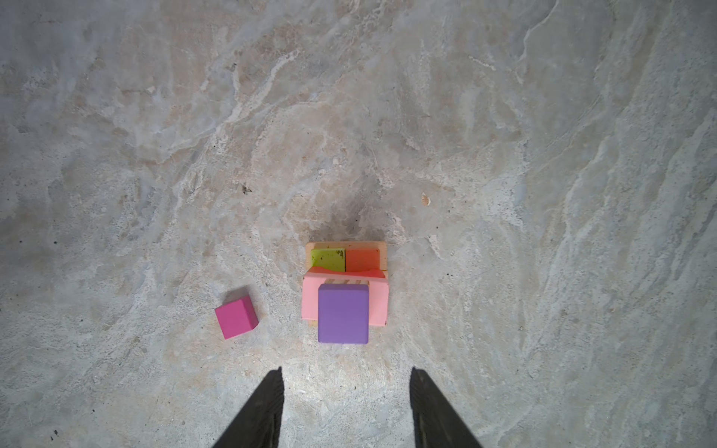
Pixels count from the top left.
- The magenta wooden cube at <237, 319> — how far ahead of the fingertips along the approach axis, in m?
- It's 0.123 m.
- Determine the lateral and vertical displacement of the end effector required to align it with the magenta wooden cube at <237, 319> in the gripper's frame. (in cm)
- To line the gripper up with the magenta wooden cube at <237, 319> in its own frame, it should move 10.1 cm left and 8.3 cm down.
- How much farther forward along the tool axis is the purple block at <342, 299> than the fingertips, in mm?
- About 53 mm, forward only.
